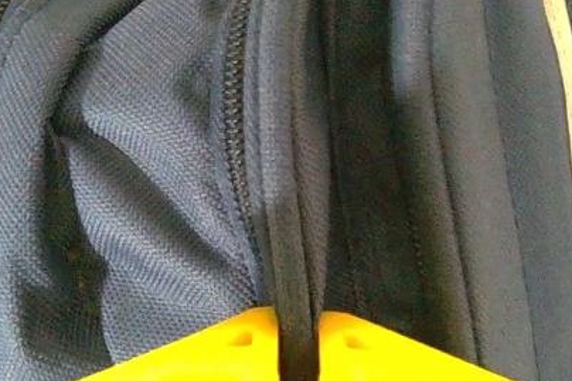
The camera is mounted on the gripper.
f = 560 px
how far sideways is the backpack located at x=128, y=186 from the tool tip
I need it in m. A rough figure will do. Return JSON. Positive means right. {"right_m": -0.03}
